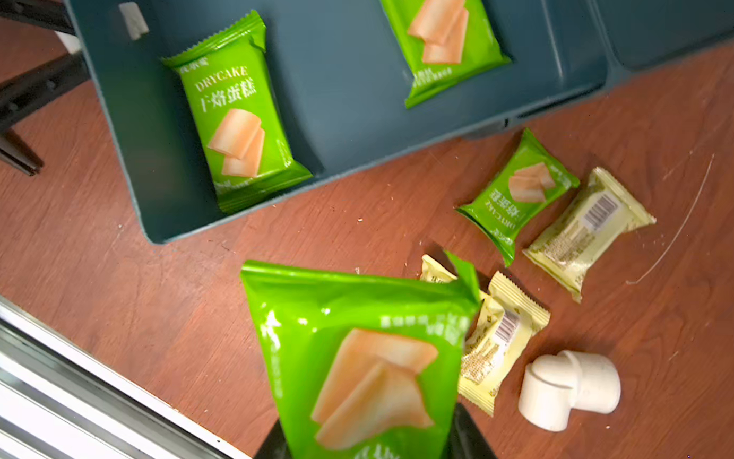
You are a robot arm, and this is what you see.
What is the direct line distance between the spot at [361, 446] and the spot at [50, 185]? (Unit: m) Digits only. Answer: 0.30
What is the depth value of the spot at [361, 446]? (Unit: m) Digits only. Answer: 0.07
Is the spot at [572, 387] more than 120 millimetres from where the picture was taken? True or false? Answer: true
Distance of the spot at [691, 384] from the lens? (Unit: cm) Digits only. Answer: 29
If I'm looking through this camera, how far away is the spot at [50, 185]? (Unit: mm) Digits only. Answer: 258
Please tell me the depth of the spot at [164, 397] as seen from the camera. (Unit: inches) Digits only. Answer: 11
